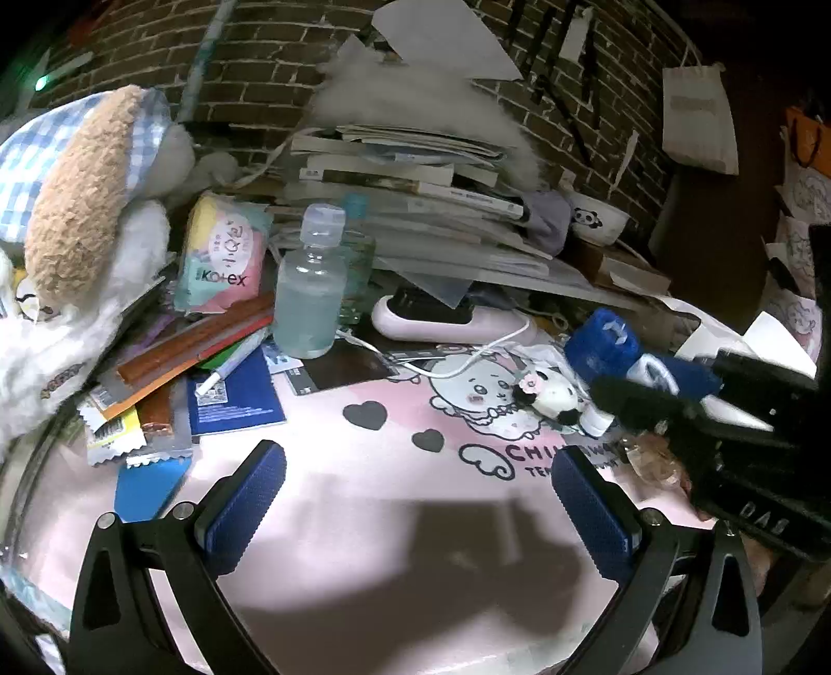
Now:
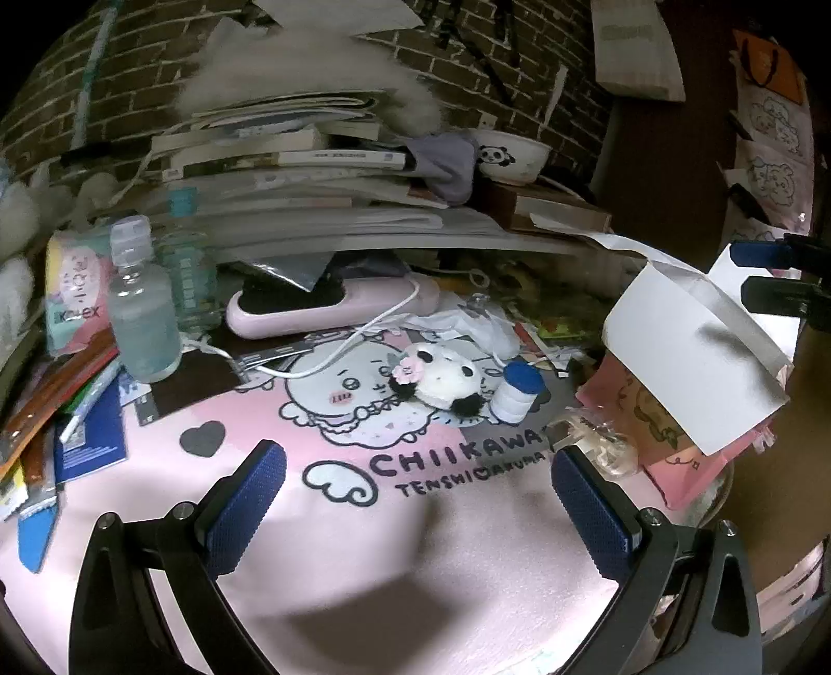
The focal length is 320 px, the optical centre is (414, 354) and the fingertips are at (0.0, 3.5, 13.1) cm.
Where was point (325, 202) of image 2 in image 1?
[460, 236]
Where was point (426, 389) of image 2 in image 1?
[543, 400]
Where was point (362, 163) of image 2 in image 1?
[489, 208]
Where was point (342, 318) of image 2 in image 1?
[468, 336]
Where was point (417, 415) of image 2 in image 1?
[531, 420]
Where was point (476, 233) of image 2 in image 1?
[572, 284]
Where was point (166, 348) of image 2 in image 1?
[331, 331]
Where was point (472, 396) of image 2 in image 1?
[572, 411]
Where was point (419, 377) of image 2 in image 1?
[540, 389]
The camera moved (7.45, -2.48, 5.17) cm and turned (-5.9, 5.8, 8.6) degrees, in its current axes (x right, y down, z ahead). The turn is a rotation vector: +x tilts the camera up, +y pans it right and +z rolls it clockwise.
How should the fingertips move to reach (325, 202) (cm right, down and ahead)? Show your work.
Match in image 1: (460, 236)
Lens distortion: too large to triangulate
Estimated depth ≈ 25.4 cm
Right of the camera ≈ -7.9 cm
Down from the camera ≈ -13.5 cm
Offset = (right, down, depth) - fingertips = (-7.9, -13.5, 25.4) - (0.0, 3.5, 13.1) = (-7.9, -17.0, 12.3) cm
Between the fingers? no
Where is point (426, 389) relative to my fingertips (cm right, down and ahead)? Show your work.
Match in image 1: (543, 400)
Lens distortion: too large to triangulate
Estimated depth ≈ 20.0 cm
Right of the camera = (x - centre x) · depth / focal length = (426 - 414) · 20.0 / 320 = 0.8 cm
Down from the camera = (y - centre y) · depth / focal length = (389 - 354) · 20.0 / 320 = 2.2 cm
Offset = (right, down, depth) - fingertips = (0.8, 2.2, 20.0) - (0.0, 3.5, 13.1) = (0.8, -1.3, 6.9) cm
Between the fingers? no
